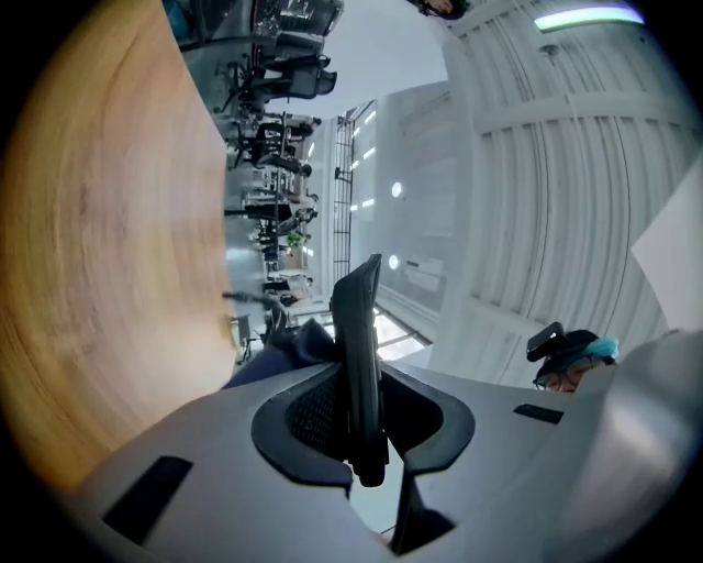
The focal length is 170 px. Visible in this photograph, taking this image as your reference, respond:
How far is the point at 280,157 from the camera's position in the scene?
186.9 centimetres

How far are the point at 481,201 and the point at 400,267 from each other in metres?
4.97

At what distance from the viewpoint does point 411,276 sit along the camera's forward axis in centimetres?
586.6

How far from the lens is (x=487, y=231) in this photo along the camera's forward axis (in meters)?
1.47

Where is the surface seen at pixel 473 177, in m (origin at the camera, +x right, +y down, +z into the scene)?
(1.153, -1.000, 1.270)

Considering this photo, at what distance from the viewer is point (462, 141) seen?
4.089 ft

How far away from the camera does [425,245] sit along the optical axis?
5149 mm

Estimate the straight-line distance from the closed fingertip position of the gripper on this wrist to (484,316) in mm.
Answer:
1865

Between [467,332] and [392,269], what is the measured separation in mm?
5038

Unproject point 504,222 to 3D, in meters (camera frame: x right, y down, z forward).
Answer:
(1.471, -0.566, 1.269)

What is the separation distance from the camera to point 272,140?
1.69 m

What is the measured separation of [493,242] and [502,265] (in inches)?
10.02

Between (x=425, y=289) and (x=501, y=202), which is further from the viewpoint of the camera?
(x=425, y=289)

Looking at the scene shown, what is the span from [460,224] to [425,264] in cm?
393.0

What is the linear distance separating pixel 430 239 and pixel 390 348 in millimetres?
3563

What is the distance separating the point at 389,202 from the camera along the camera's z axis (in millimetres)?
6234

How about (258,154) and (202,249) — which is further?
(258,154)

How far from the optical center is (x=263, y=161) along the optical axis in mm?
1757

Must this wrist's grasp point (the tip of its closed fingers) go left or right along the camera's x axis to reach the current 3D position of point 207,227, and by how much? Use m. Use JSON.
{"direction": "left", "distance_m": 0.573}

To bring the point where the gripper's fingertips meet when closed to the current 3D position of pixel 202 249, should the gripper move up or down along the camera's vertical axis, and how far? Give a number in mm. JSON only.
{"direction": "up", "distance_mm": 164}

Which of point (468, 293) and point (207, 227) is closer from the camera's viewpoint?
point (207, 227)

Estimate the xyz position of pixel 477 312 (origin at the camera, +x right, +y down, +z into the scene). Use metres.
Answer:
(1.265, 0.343, 1.494)

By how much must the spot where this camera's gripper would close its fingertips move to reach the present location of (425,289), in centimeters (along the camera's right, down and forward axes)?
(232.9, 27.4, 520.5)

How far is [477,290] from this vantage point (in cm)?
164.3

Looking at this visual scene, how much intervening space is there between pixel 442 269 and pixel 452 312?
11.415ft

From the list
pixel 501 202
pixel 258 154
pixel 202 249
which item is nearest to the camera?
pixel 202 249

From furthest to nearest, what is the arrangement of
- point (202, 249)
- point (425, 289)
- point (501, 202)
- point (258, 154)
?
point (425, 289) > point (258, 154) > point (501, 202) > point (202, 249)
